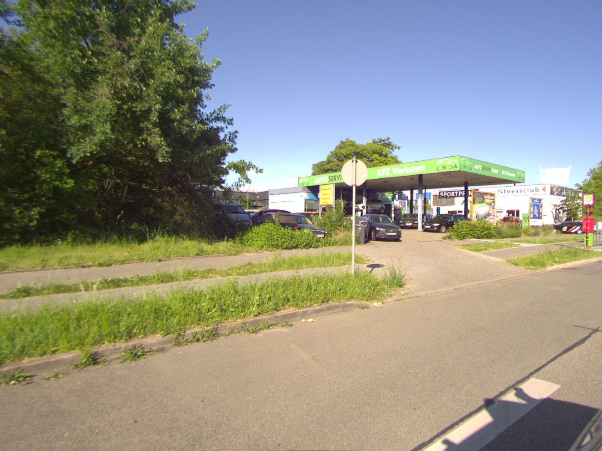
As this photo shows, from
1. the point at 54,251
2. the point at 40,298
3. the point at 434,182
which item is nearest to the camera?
the point at 40,298

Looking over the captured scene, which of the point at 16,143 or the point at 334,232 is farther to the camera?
the point at 334,232

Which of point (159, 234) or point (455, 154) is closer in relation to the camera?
point (159, 234)

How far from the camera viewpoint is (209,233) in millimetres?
20267

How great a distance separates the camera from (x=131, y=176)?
21.2 m

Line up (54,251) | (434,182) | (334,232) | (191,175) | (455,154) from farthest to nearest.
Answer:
(434,182) → (455,154) → (334,232) → (191,175) → (54,251)

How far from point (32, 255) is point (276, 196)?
120ft

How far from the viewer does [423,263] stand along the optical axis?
1285 centimetres

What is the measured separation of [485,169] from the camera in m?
29.7

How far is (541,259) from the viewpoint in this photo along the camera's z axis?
13954mm

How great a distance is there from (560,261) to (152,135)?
595 inches

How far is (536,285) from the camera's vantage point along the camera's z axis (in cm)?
912

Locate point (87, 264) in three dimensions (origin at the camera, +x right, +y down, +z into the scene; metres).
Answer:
(-5.46, 0.97, 9.84)

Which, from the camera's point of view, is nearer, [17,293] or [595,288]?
[17,293]

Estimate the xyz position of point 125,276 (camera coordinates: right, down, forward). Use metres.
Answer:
(-4.06, 1.12, 8.84)

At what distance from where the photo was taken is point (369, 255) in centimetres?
1480

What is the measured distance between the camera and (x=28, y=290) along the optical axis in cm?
683

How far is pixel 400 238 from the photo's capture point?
911 inches

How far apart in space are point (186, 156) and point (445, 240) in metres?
17.5

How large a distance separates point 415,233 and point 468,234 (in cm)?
381

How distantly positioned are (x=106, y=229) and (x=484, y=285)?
1429 centimetres

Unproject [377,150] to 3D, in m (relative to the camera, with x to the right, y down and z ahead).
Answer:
(12.67, -11.87, 60.65)

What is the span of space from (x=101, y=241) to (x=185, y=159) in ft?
12.7
